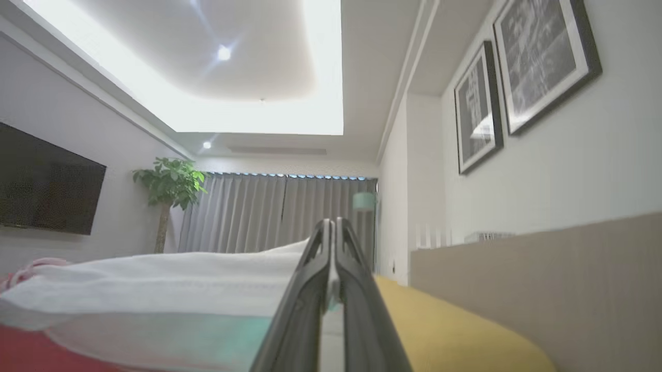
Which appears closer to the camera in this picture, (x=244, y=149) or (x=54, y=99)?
(x=54, y=99)

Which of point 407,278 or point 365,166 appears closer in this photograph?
point 407,278

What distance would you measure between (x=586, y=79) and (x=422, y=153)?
4.105 feet

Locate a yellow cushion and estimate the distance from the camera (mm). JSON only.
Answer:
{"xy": [440, 330], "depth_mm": 522}

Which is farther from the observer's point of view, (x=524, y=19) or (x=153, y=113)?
(x=153, y=113)

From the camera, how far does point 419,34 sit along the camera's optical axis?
165.6 centimetres

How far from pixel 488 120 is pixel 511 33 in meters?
0.368

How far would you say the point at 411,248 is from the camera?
179.6cm

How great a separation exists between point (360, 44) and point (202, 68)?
1.536m

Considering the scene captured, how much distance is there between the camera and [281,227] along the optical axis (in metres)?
3.832

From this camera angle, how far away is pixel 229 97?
2.812m

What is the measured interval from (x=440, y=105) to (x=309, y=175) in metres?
2.295

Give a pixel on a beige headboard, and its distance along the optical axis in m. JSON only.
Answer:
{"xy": [543, 278], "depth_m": 0.545}

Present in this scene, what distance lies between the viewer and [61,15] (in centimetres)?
184.5

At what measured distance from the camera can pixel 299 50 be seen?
2092mm

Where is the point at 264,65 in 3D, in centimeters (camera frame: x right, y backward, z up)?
(-61.2, -229.6, 128.6)

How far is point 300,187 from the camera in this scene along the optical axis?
12.990 feet

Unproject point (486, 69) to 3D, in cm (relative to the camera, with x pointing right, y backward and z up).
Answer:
(78.7, -127.1, 69.9)

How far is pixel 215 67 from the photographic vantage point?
2.383m
